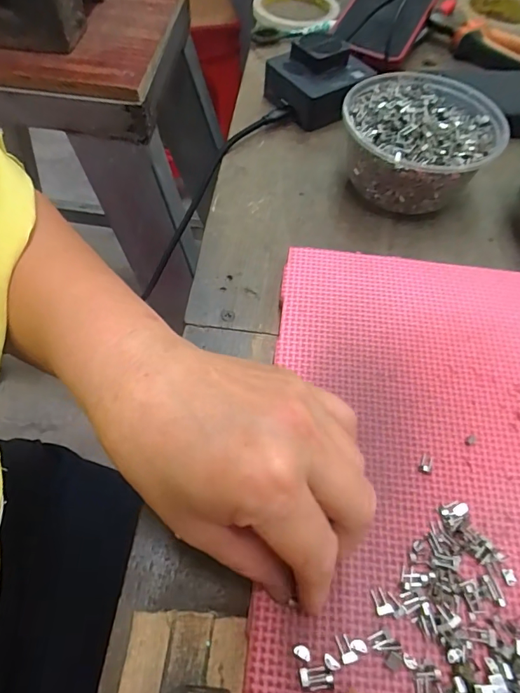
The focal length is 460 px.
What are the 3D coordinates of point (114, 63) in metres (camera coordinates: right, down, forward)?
(-0.165, -0.320, 0.510)

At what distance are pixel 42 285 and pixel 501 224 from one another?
1.079ft

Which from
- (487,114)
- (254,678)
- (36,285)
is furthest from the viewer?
(487,114)

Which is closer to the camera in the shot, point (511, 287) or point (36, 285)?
point (36, 285)

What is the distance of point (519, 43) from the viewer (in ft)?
1.534

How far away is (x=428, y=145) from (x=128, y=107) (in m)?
0.358

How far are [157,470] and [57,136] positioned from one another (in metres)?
0.532

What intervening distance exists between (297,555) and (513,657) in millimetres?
112

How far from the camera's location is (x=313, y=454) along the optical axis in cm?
16.4

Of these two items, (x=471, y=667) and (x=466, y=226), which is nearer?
(x=471, y=667)

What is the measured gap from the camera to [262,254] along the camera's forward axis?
0.327 meters

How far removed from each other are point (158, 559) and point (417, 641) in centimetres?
12.2

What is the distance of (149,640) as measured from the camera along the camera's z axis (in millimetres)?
204

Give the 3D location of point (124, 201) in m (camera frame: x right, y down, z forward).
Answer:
(-0.187, -0.199, 0.622)

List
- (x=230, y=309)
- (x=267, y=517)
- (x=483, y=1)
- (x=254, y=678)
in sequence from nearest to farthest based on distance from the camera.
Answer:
(x=267, y=517)
(x=254, y=678)
(x=230, y=309)
(x=483, y=1)

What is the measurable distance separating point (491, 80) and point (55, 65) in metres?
0.457

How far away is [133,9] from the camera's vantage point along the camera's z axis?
1.900 ft

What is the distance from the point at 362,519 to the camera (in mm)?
175

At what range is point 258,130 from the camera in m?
0.397

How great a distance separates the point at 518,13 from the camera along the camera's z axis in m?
0.530

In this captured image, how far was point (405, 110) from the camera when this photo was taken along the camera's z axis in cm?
31.9

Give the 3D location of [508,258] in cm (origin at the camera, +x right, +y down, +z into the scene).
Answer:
(18.6, -6.6, 34.3)
